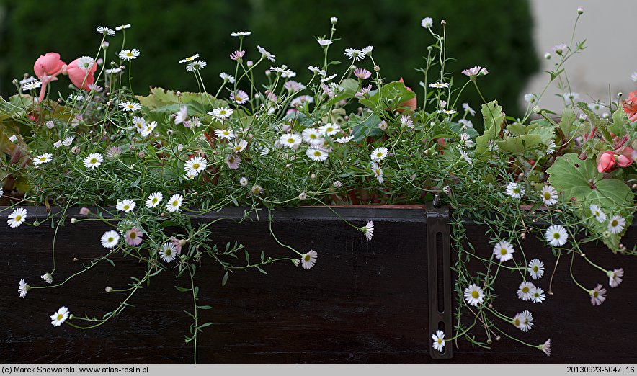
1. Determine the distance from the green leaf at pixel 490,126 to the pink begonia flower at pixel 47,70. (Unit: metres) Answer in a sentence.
As the crow flies, the green leaf at pixel 490,126 to the pink begonia flower at pixel 47,70 is 0.541 m.
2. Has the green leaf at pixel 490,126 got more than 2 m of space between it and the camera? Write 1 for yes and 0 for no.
0
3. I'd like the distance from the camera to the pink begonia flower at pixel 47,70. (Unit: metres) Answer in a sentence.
From where the picture was taken, the pink begonia flower at pixel 47,70 is about 1.100 m away.
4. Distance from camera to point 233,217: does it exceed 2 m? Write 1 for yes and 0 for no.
0
